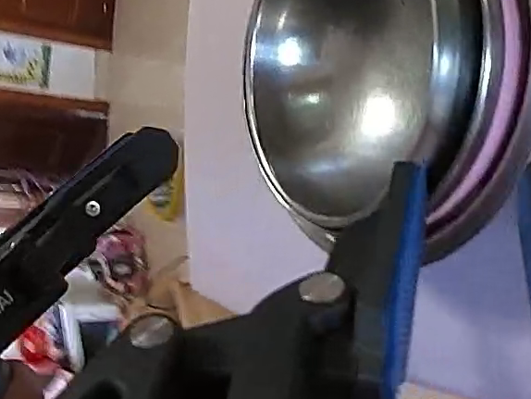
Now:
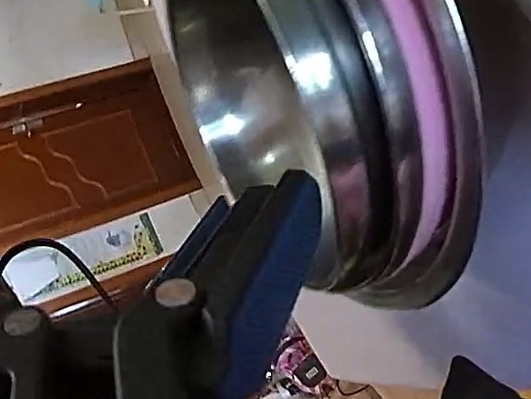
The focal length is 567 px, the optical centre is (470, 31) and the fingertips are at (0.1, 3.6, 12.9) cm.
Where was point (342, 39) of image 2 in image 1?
[471, 60]
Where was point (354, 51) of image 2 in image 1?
[471, 69]
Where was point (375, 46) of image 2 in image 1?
[489, 74]
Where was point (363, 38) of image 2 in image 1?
[484, 63]
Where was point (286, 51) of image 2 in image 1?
[436, 48]
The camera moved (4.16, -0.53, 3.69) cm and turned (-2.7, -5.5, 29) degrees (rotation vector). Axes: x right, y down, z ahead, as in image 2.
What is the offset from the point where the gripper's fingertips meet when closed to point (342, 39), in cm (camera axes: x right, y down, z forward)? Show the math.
In image 1: (471, 60)
Lens distortion: small
Without the rotation = (471, 60) rotated by (2.7, 5.5, -29) degrees = (531, 17)
Shift in x = 531 - 342 = 189 px
Pixels from centre = 531 - 470 = 61 px
Depth = (focal length · move right - pixels from centre · move ahead) / shift = (567 · 4.16 - 61 · 3.69) / 189 = (2358.72 - 225.09) / 189 = 2133.63 / 189 = 11.3 cm
Right of the camera = (x - centre x) · depth / focal length = (342 - 470) · 11.3 / 567 = -2.6 cm
Down from the camera = (y - centre y) · depth / focal length = (39 - 31) · 11.3 / 567 = 0.2 cm
From the fingertips = (right, down, depth) - fingertips = (-2.6, 0.2, 11.3) - (0.1, 3.6, 12.9) = (-2.7, -3.4, -1.6) cm
Between the fingers? no
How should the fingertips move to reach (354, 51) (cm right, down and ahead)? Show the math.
In image 1: (471, 69)
Lens distortion: small
Without the rotation = (471, 69) rotated by (2.7, 5.5, -29) degrees = (535, 25)
Shift in x = 535 - 354 = 181 px
Pixels from centre = 535 - 470 = 65 px
Depth = (focal length · move right - pixels from centre · move ahead) / shift = (567 · 4.16 - 65 · 3.69) / 181 = (2358.72 - 239.85) / 181 = 2118.87 / 181 = 11.7 cm
Right of the camera = (x - centre x) · depth / focal length = (354 - 470) · 11.7 / 567 = -2.4 cm
Down from the camera = (y - centre y) · depth / focal length = (51 - 31) · 11.7 / 567 = 0.4 cm
From the fingertips = (right, down, depth) - fingertips = (-2.4, 0.4, 11.7) - (0.1, 3.6, 12.9) = (-2.5, -3.2, -1.2) cm
Between the fingers? no
